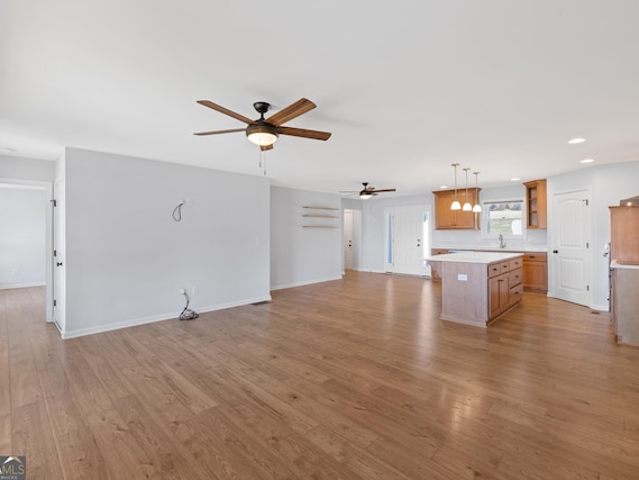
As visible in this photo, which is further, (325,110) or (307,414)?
(325,110)

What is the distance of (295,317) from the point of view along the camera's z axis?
4.65m

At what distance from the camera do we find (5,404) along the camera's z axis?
2266 millimetres

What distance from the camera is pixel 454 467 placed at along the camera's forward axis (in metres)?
1.68

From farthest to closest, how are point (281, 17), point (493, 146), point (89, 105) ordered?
point (493, 146)
point (89, 105)
point (281, 17)

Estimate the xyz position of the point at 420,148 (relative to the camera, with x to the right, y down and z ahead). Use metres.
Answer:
(1.33, -1.20, 3.94)

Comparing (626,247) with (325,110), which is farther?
(626,247)

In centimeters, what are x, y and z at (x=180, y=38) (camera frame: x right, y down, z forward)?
(-80, -115, 167)

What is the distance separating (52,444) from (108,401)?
0.48 meters

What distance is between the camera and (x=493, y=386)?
2.56 m

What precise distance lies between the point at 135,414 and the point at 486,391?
108 inches

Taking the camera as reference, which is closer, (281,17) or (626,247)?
(281,17)

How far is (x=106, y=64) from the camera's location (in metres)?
1.91

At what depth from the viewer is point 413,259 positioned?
29.0 feet

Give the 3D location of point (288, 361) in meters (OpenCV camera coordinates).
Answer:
(-0.33, 1.26, 3.06)

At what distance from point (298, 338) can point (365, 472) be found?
7.05ft

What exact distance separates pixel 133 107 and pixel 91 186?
6.36 ft

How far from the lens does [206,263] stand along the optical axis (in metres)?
5.01

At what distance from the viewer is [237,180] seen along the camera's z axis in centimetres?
541

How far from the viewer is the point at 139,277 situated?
14.1 feet

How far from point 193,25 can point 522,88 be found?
2.34 m

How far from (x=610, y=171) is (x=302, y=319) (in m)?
5.45

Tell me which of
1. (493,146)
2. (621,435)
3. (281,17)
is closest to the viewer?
(281,17)
